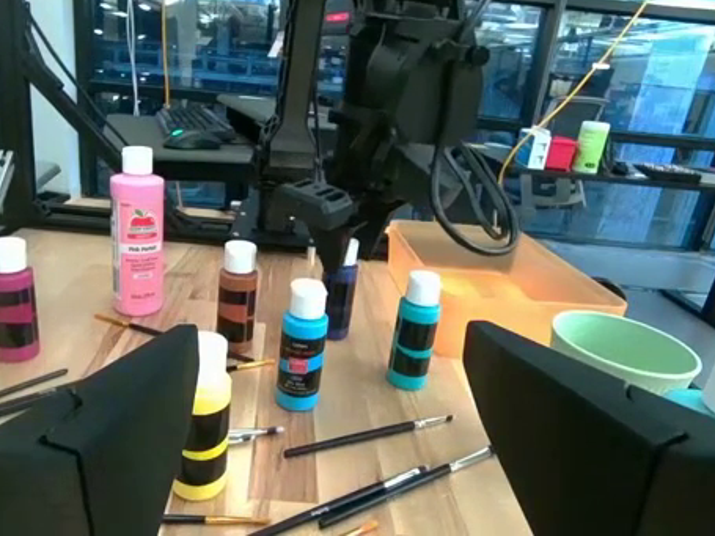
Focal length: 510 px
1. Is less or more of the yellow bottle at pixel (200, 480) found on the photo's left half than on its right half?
More
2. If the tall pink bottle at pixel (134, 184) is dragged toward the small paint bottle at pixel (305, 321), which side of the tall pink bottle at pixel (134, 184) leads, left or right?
Right
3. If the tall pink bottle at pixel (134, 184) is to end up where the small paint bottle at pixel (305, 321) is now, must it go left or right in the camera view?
Right
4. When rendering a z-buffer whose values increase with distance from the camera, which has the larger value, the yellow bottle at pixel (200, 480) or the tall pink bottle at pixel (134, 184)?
The tall pink bottle
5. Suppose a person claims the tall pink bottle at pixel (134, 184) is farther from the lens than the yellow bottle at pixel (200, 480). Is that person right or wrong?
Right
